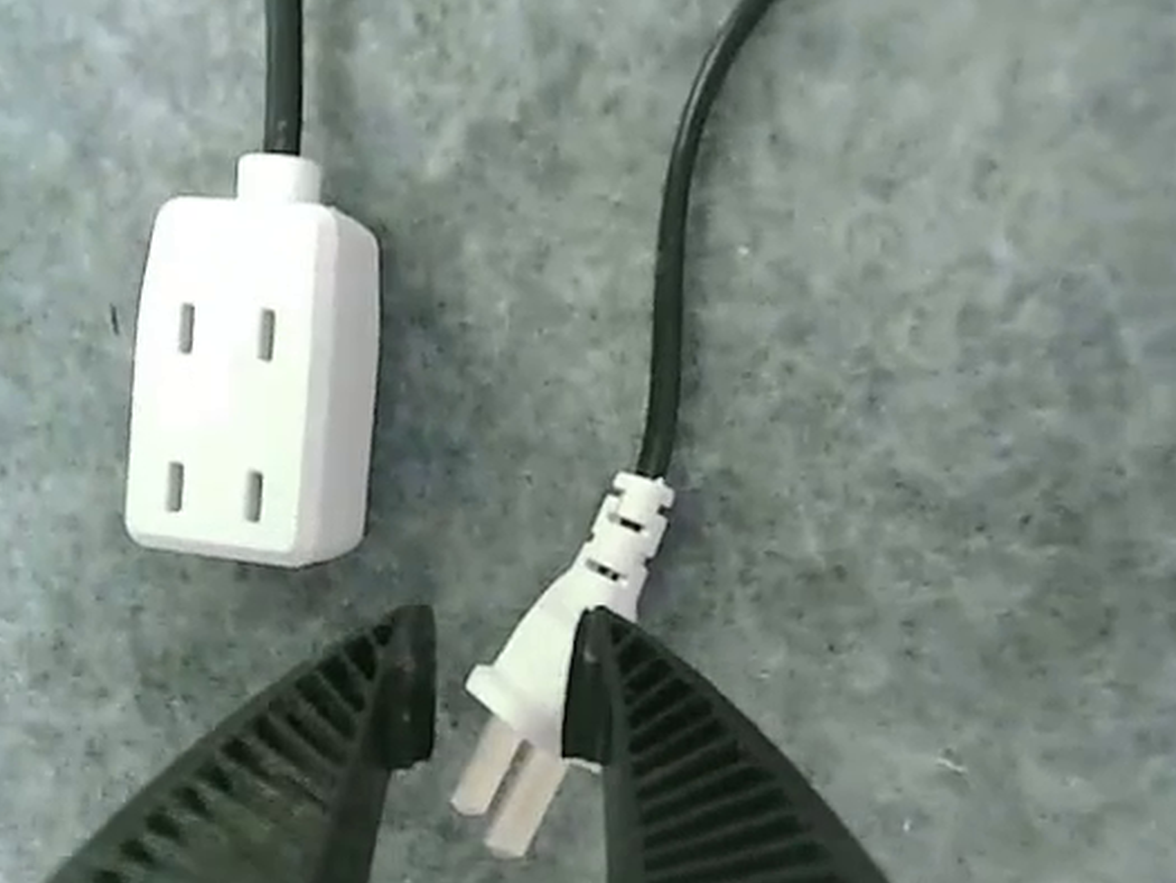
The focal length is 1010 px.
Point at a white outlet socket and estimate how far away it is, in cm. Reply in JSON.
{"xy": [256, 382], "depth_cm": 13.5}
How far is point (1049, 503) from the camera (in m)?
0.130
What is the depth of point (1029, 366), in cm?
13.0
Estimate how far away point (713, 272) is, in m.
0.139
